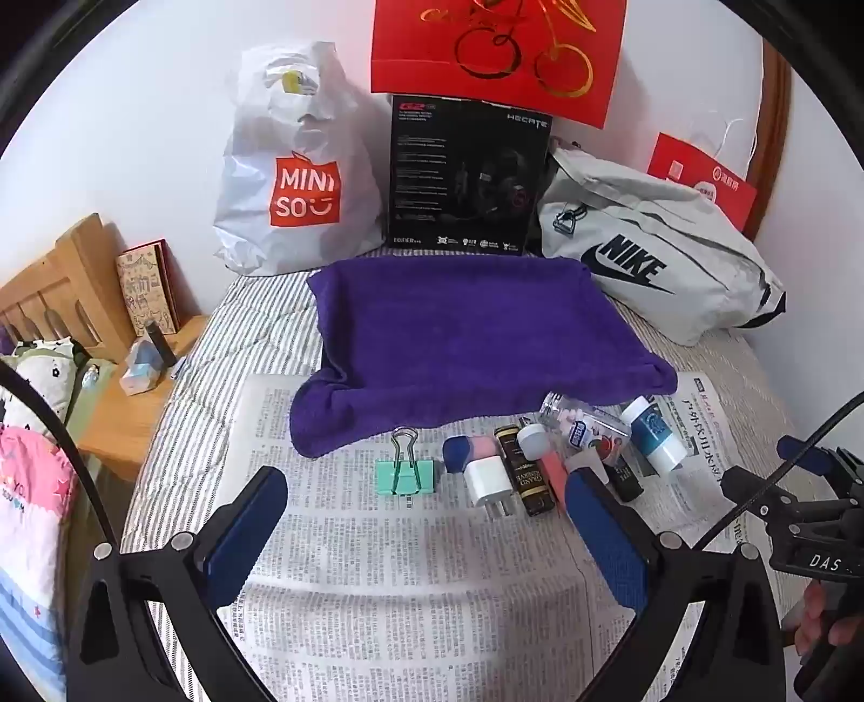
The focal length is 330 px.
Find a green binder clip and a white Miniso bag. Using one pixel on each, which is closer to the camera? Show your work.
Green binder clip: at (412, 476), depth ≈ 23.5 cm
White Miniso bag: at (298, 198), depth ≈ 32.2 cm
Comparison: 23.5 < 32.2
Closer to the camera: green binder clip
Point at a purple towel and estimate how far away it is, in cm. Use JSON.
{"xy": [430, 339], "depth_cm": 34.1}
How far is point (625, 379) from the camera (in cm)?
28.6
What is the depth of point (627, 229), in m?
0.366
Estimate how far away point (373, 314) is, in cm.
36.2
